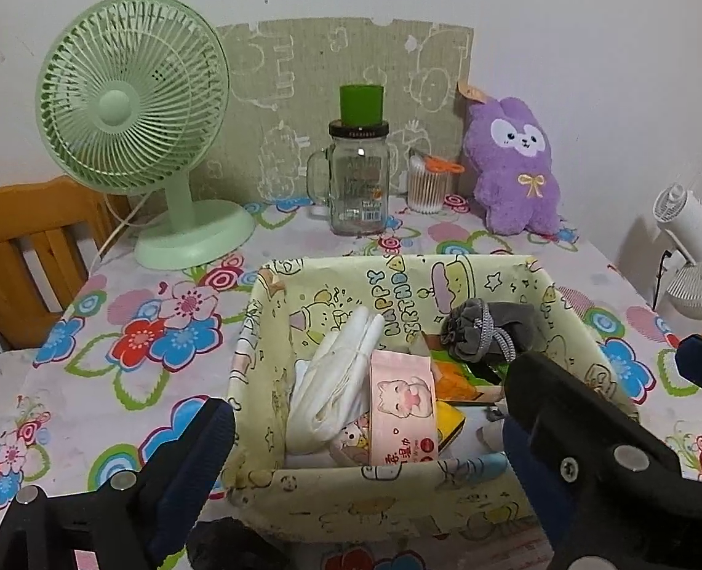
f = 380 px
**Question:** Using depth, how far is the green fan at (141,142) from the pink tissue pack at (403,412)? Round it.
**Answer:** approximately 33 cm

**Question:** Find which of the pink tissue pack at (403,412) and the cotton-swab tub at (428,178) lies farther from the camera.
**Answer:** the cotton-swab tub

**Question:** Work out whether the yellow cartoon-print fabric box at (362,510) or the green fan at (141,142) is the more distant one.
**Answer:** the green fan

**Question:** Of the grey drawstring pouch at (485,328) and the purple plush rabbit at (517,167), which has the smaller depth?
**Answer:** the grey drawstring pouch

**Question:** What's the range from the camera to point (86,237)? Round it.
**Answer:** approximately 56 cm

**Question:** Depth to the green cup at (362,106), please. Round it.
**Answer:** approximately 40 cm

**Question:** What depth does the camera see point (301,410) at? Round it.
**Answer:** approximately 19 cm

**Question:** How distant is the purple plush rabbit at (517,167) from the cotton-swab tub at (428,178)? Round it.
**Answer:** approximately 12 cm

